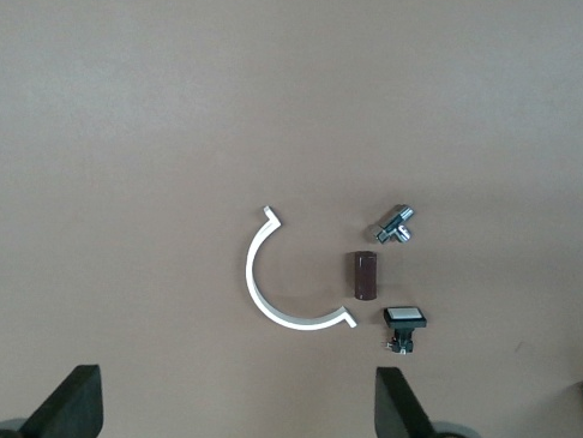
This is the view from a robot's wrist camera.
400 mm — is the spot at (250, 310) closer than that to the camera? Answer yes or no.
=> no
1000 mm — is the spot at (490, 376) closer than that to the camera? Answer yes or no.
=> yes
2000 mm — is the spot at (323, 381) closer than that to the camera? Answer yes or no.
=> yes
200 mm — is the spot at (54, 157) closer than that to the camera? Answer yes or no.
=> no
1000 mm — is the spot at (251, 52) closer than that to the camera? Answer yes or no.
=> yes
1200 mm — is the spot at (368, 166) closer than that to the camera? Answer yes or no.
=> yes
